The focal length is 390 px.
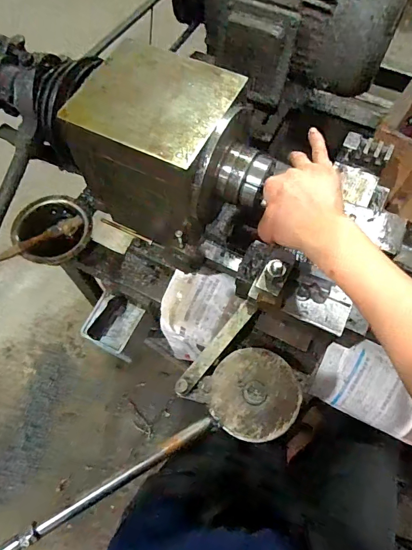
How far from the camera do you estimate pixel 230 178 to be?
458 millimetres

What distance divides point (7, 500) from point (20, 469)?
91 millimetres

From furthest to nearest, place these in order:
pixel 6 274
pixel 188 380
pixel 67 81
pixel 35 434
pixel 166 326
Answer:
pixel 6 274 → pixel 35 434 → pixel 166 326 → pixel 67 81 → pixel 188 380

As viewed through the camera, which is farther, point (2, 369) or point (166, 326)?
point (2, 369)

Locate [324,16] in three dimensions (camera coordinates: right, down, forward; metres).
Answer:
(0.177, -0.388, 0.582)

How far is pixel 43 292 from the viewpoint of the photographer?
1.63 m

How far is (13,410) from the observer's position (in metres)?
1.29

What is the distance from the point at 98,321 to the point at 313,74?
1.800 feet

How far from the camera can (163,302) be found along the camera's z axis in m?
0.67

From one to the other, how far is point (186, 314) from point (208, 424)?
251 millimetres

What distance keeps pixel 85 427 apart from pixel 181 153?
1128mm

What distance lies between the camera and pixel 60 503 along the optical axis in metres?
1.17

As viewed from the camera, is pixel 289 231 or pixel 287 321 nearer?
pixel 289 231

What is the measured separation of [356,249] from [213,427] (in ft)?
0.80

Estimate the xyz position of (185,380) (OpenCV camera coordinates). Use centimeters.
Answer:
(-2.3, 11.8, 43.2)

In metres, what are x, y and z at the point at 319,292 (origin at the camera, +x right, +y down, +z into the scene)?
(0.130, 0.020, 0.442)

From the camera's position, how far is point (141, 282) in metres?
0.69

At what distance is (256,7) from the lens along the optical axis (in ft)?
1.91

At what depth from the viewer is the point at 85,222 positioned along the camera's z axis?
0.67 m

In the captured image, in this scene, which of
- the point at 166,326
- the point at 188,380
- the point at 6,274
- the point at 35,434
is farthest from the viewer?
the point at 6,274

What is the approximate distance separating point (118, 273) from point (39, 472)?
0.91 meters

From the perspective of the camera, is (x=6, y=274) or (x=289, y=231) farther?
(x=6, y=274)

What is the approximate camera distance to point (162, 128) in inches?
16.65
